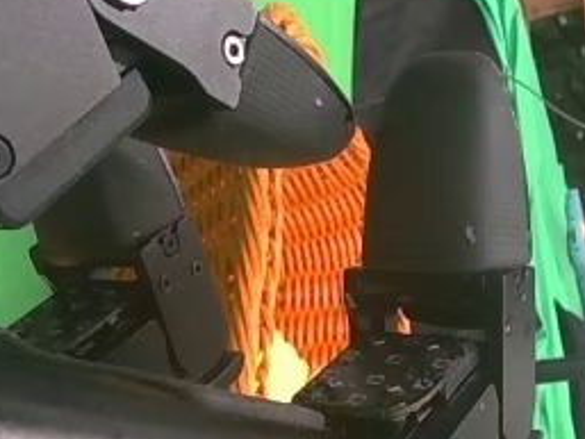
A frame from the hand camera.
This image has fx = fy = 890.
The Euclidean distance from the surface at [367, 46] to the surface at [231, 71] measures 1.153m.
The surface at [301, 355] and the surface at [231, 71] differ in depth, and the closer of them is the surface at [231, 71].
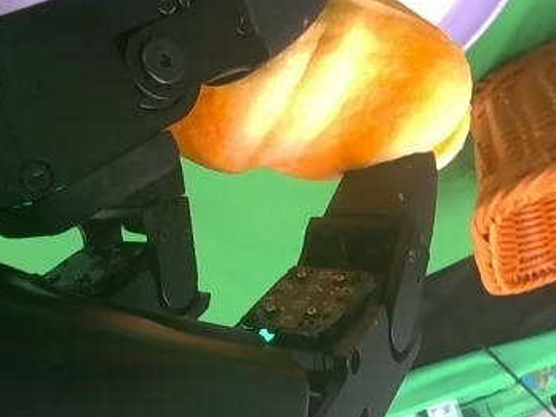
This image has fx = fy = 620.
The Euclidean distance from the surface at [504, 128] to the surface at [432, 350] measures 0.616m.
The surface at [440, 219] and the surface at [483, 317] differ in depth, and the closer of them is the surface at [440, 219].
